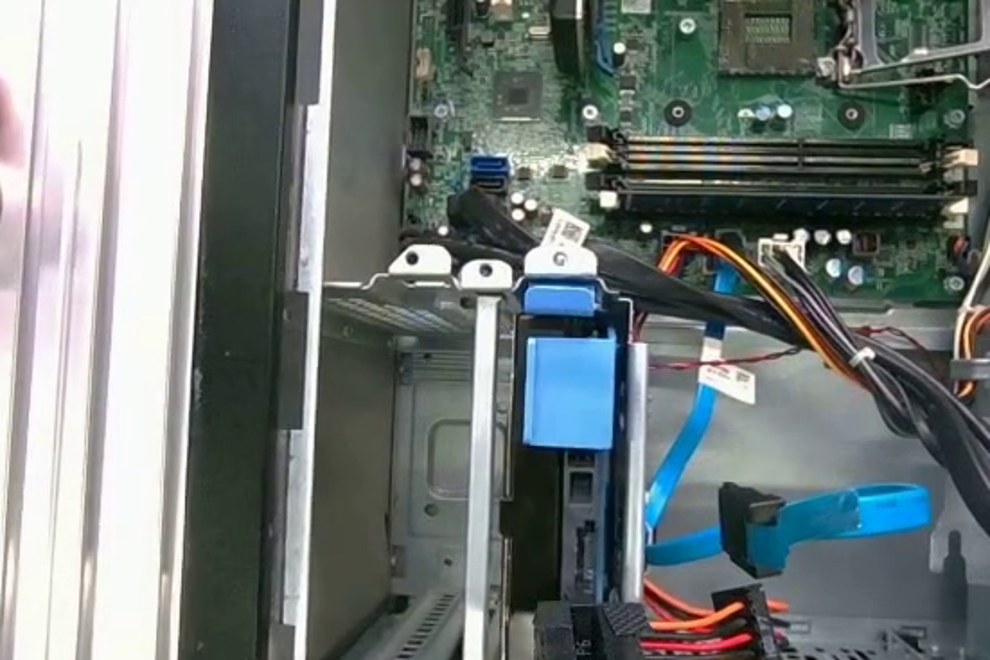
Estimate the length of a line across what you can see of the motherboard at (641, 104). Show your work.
Real span ≈ 24.2 cm
Edges: (412, 99), (969, 113)
Span in pixels = √((969 − 412)² + (113 − 99)²) = 557 px
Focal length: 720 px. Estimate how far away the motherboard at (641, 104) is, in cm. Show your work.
Depth = focal length × real span ÷ span in pixels = 720 × 24.2 ÷ 557 = 31.3 cm
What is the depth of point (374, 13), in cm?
26.1
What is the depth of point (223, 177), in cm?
16.1
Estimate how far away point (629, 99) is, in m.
0.315
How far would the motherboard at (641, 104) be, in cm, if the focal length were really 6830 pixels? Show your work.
Depth = focal length × real span ÷ span in pixels = 6830 × 24.2 ÷ 557 = 296.7 cm
